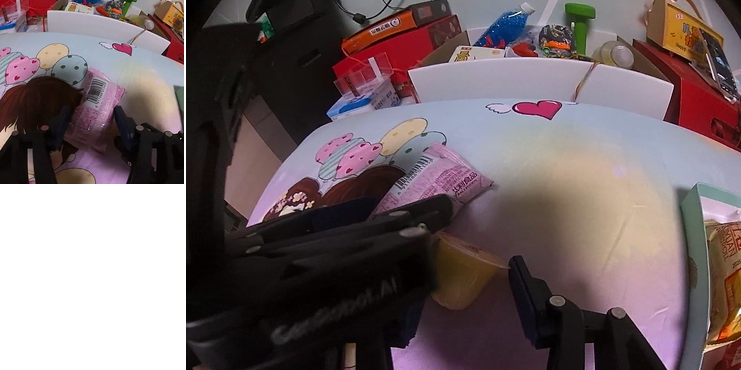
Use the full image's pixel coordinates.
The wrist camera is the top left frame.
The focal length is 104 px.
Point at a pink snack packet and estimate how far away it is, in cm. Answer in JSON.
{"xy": [100, 100], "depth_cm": 11.2}
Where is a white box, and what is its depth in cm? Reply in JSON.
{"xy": [91, 21], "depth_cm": 23.6}
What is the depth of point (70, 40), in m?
0.206
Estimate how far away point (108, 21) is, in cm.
23.7
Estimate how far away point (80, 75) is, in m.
0.165
